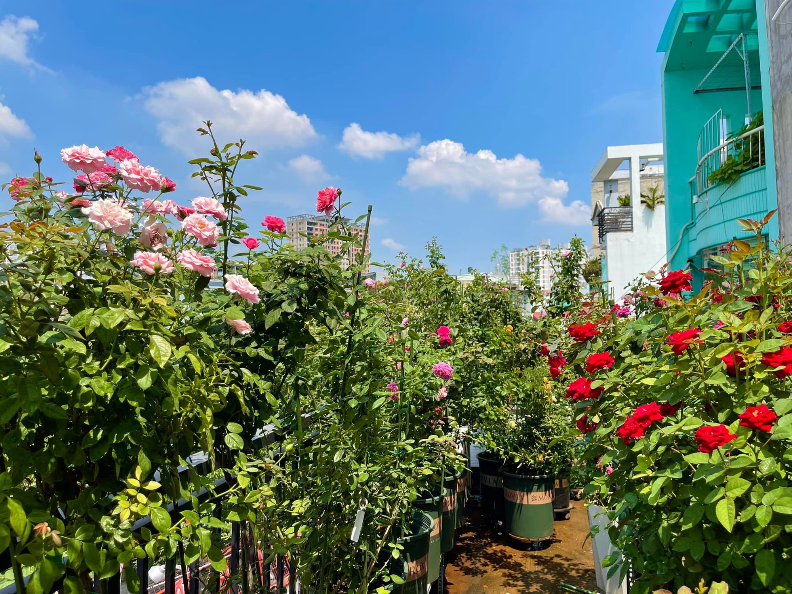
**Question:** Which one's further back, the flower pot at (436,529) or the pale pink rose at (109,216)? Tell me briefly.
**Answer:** Farther: the flower pot

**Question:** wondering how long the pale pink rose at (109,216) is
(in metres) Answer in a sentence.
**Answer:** It's 0.1m long.

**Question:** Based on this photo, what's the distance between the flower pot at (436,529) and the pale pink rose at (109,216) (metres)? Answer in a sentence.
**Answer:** My estimate is 1.7m.

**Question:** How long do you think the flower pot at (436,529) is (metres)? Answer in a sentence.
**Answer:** It comes to about 0.4m.

